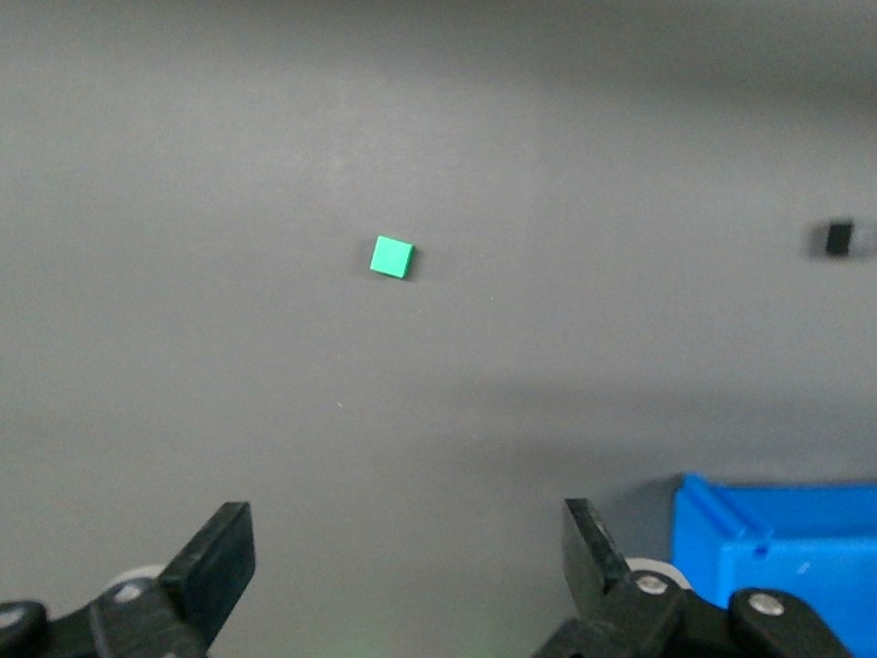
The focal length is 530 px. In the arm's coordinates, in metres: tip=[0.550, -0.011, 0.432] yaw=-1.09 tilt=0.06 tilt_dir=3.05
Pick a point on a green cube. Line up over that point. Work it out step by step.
Green cube: pixel (391, 259)
Going straight down, the gripper lands at: (447, 335)
Offset right in the image ~ -0.055 m
Offset up in the image ~ 0.085 m
Image right, in the arm's axes = (cos(yaw), sin(yaw)) = (cos(-1.09), sin(-1.09)) = (0.462, -0.887)
Image up, in the arm's axes = (-sin(yaw), cos(yaw)) = (0.887, 0.462)
Move = offset right * image right + offset up * image up = -0.055 * (0.462, -0.887) + 0.085 * (0.887, 0.462) = (0.050, 0.088) m
Target = tip + move = (0.550, -0.011) + (0.050, 0.088) = (0.600, 0.077) m
Distance to move = sqrt(0.050**2 + 0.088**2) = 0.101 m
Already lined up (within 0.02 m)? 0.101 >= 0.02, so no
